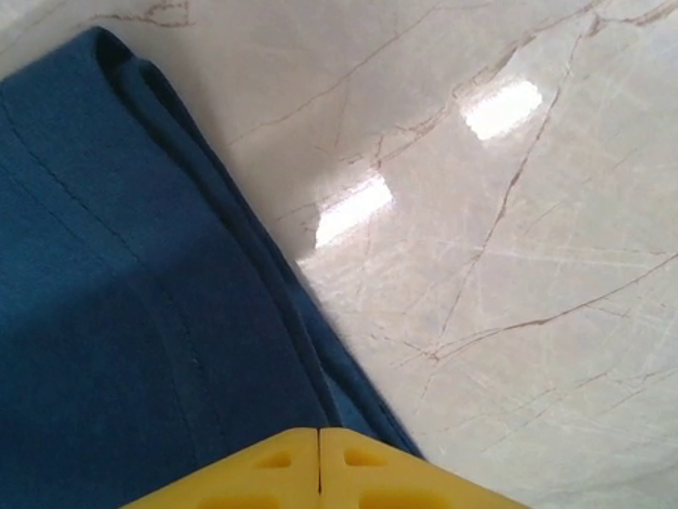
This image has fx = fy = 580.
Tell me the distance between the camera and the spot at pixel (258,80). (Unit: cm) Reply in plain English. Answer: Looks like 10.8 cm.
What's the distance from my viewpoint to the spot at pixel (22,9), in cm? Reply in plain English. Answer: Looks like 9.7 cm.
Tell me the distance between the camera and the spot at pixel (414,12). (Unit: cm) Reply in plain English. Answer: Approximately 10.5 cm.
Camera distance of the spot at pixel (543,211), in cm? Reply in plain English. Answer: Maybe 13.1 cm.
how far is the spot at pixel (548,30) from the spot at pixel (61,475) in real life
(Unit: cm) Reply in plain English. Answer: My estimate is 15.0 cm.
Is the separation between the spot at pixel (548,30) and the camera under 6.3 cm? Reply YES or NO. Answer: NO.
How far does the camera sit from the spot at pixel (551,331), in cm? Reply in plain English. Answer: Estimated at 15.1 cm.
